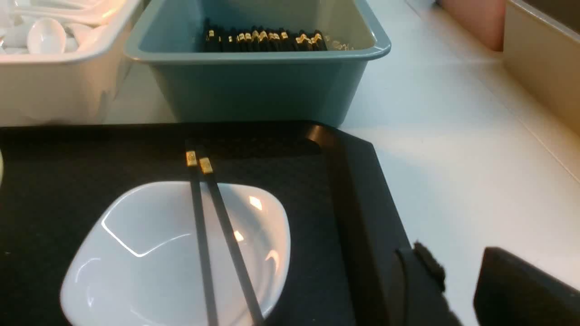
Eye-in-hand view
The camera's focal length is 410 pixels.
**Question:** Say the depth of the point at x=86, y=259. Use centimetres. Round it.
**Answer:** Approx. 25 centimetres

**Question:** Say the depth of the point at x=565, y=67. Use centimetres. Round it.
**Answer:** Approx. 41 centimetres

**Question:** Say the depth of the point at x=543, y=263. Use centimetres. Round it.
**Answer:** Approx. 30 centimetres

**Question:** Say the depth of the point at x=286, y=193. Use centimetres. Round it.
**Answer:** Approx. 34 centimetres

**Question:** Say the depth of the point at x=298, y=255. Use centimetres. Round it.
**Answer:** Approx. 29 centimetres

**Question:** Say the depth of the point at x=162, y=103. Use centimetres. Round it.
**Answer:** Approx. 46 centimetres

